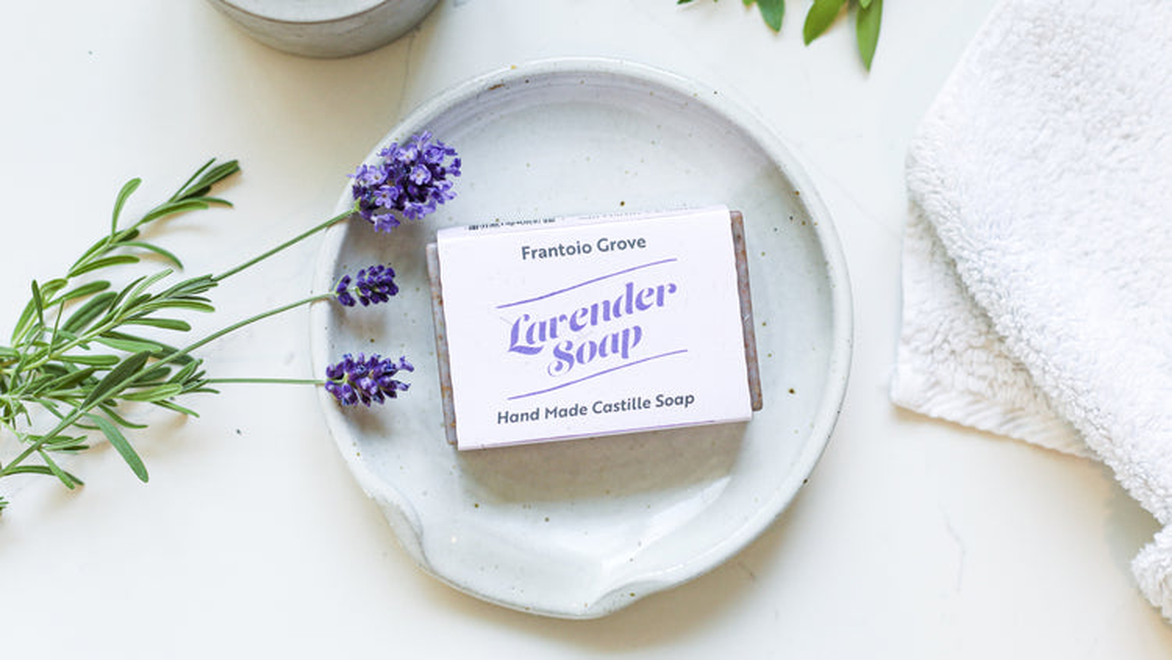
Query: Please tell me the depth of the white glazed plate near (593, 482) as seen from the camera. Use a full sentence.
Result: From the viewpoint of this photo, the white glazed plate near (593, 482) is 36.5 centimeters away.
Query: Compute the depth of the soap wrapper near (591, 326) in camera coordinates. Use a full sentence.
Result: The distance between the lens and the soap wrapper near (591, 326) is 34.3 centimeters.
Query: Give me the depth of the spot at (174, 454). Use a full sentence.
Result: The spot at (174, 454) lies at roughly 37.2 centimeters from the camera.
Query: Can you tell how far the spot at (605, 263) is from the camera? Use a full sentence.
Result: The depth of the spot at (605, 263) is 34.3 centimeters.
